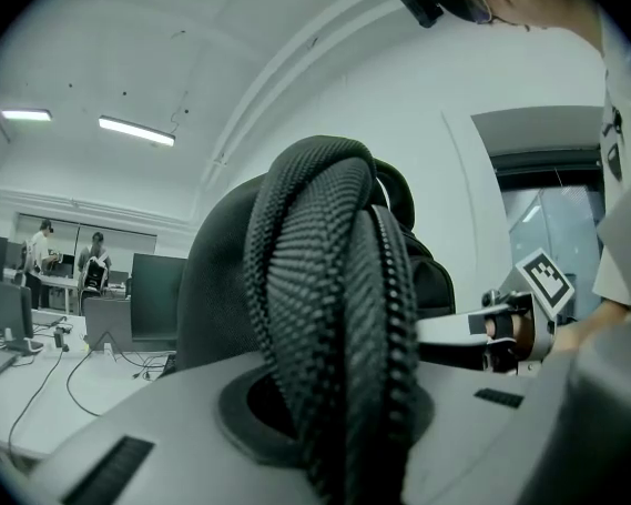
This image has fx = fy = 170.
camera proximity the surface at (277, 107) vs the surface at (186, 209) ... The surface at (277, 107)
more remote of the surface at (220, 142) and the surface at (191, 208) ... The surface at (191, 208)
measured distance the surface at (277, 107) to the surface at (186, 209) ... 2.31 metres
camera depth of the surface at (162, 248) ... 2.58 metres
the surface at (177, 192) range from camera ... 2.41 metres
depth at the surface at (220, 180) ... 2.58 metres
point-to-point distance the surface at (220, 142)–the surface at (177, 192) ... 1.43 metres
